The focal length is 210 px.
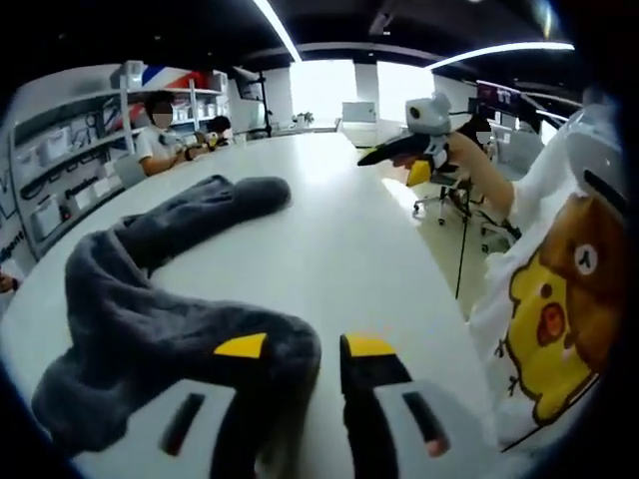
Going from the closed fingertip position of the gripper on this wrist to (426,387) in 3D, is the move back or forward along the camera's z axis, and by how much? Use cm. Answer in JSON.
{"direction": "back", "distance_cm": 7.0}

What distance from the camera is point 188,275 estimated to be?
201mm

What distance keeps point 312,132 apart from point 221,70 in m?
3.420

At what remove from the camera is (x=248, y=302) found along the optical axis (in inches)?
6.66

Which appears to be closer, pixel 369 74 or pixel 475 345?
pixel 475 345

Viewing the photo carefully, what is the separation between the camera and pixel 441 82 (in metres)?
3.891

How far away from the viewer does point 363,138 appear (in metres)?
5.190

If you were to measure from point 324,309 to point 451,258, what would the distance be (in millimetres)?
1684

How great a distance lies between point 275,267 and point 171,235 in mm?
152

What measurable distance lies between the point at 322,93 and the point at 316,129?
2.476 m

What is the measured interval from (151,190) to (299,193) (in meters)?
0.646

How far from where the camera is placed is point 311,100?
4.723m

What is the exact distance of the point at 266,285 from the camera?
18.6 centimetres

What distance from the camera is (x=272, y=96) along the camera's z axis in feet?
15.242

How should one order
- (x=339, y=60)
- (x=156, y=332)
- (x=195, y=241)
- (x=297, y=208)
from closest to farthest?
(x=156, y=332) < (x=195, y=241) < (x=297, y=208) < (x=339, y=60)

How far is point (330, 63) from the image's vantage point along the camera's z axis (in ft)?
13.658

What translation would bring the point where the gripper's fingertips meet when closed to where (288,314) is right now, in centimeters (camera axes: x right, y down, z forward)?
(-1.7, 0.9, 3.3)

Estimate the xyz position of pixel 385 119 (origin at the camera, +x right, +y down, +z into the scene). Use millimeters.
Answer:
(2047, -3381, 4974)

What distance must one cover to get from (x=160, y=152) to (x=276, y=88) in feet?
16.142

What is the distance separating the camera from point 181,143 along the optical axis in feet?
3.860

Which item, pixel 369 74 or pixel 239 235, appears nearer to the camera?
pixel 239 235

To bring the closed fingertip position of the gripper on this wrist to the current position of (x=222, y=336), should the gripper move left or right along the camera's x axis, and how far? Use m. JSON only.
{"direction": "left", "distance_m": 0.060}

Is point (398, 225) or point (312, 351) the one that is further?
point (398, 225)

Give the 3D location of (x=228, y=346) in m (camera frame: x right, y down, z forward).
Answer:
(-0.043, 0.054, 0.089)

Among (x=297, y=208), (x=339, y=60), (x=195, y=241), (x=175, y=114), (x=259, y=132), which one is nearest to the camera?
(x=195, y=241)

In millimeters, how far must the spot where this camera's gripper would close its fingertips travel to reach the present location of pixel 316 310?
36

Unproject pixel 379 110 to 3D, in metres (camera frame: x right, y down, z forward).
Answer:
(1.865, -3.608, 4.867)
